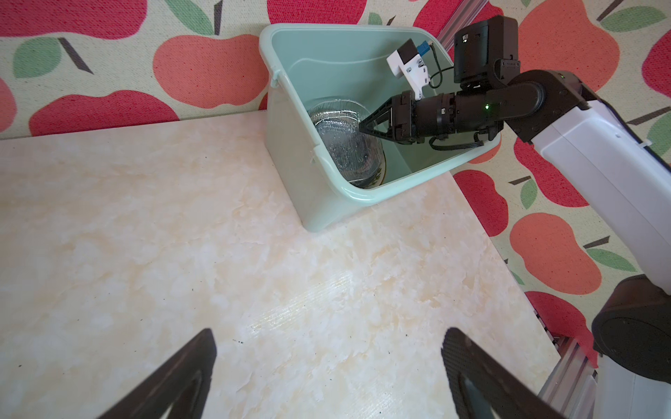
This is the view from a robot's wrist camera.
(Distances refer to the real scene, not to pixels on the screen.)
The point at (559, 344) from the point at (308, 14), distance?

85.8 centimetres

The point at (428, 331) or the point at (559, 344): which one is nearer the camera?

the point at (428, 331)

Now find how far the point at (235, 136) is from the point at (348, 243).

28.4 centimetres

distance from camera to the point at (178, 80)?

37.5 centimetres

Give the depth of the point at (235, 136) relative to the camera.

44.1 centimetres

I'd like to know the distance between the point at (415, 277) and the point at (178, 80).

52.8 centimetres

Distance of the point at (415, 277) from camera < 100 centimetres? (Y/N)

Y

